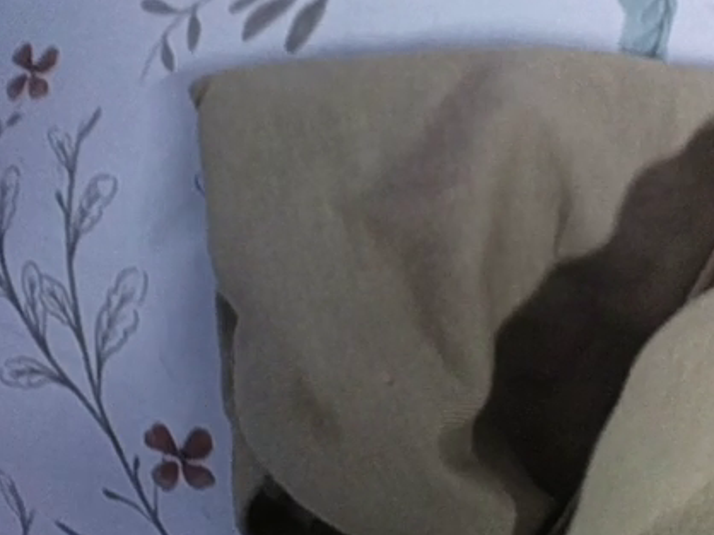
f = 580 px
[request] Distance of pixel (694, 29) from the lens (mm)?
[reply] Roughly 85 millimetres from the viewpoint.
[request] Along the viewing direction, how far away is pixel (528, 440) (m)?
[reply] Pixel (528, 440) sits about 0.091 metres away.
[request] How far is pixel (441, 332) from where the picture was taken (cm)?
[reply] I'd estimate 8.7 centimetres.
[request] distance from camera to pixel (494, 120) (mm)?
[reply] Estimated at 83 millimetres.
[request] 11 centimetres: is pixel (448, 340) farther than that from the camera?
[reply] No.
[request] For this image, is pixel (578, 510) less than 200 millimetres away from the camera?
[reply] Yes.
